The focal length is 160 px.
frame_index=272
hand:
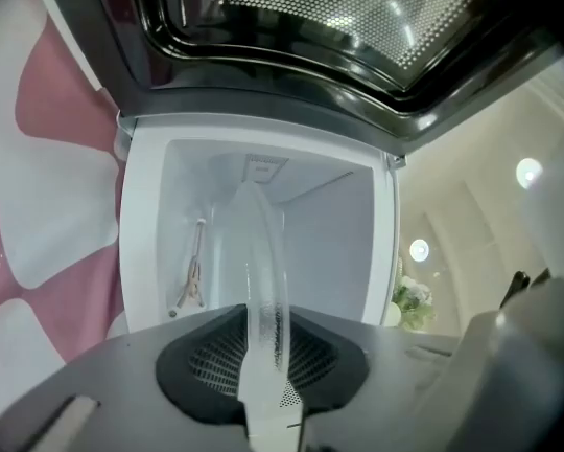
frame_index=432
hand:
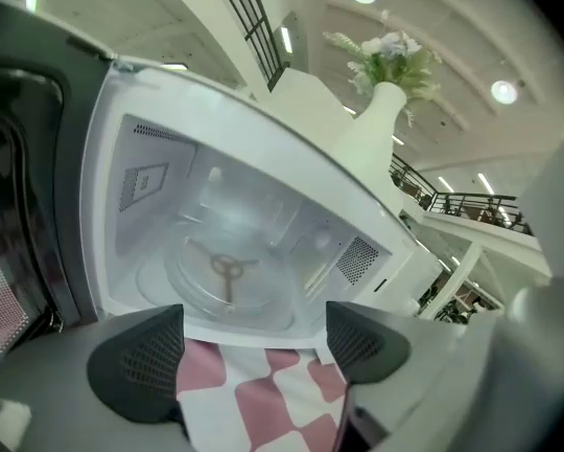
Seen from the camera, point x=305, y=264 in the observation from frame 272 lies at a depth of 27cm.
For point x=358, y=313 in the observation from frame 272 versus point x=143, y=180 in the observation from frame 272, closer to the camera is point x=143, y=180 in the observation from frame 272.
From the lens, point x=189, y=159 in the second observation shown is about 27cm away.
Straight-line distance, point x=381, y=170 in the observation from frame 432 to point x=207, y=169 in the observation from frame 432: 33cm.
